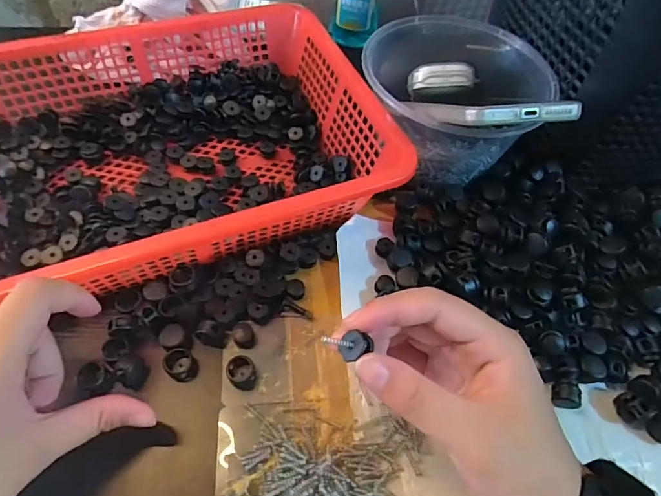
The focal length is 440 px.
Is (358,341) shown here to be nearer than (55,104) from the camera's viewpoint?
Yes

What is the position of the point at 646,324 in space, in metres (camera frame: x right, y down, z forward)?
(0.215, 0.052, 0.301)

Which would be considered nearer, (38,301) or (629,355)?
(38,301)

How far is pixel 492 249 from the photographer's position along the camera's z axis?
0.308 m

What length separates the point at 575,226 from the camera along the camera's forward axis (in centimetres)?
31.0

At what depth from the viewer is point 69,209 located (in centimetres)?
32.0

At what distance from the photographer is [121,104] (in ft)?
1.226

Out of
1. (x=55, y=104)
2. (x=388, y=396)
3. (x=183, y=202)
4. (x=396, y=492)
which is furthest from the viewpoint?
(x=55, y=104)

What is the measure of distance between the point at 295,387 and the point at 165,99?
27.3 centimetres

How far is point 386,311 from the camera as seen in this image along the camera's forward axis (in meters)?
0.199

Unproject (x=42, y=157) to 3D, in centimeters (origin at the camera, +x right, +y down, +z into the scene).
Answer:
(-22.6, -7.1, 34.9)

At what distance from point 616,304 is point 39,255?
15.34 inches

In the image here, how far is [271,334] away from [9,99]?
0.279 metres

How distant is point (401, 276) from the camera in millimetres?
311

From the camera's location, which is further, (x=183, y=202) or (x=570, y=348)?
(x=183, y=202)

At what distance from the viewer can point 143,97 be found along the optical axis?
1.247ft

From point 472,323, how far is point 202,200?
0.690 ft

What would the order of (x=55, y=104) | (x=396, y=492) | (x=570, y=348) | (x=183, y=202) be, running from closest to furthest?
(x=396, y=492) < (x=570, y=348) < (x=183, y=202) < (x=55, y=104)

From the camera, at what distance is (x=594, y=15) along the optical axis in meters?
0.294

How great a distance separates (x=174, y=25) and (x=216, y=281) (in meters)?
0.222

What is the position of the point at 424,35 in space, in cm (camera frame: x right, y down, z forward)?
(7.7, -17.4, 36.3)

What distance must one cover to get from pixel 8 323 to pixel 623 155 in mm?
418

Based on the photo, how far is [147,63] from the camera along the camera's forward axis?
372 mm
